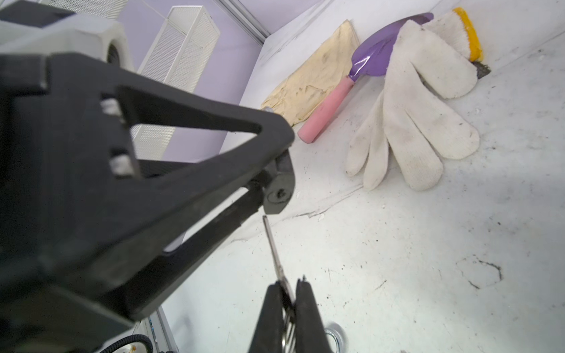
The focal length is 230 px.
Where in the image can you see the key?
(272, 245)

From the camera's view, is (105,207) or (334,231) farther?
(334,231)

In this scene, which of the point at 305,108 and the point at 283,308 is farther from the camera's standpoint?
the point at 305,108

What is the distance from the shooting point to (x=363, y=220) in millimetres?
236

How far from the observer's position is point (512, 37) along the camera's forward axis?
0.627 ft

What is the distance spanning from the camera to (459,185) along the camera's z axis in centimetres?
18.5

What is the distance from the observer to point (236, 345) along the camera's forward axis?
0.307 meters

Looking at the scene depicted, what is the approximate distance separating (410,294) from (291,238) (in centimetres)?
14.7

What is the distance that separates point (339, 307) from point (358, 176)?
0.419 feet

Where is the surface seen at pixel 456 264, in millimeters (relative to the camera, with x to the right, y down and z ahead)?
(130, 61, 170)

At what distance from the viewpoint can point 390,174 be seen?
231 mm

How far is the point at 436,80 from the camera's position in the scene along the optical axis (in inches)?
8.61

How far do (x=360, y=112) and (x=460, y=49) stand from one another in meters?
0.114

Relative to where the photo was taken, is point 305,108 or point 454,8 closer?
point 454,8

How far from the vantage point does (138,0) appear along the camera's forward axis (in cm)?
49.4

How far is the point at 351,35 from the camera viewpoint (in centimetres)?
35.1

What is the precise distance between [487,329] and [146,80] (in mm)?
228

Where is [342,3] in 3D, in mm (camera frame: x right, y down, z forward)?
(117, -314, 421)
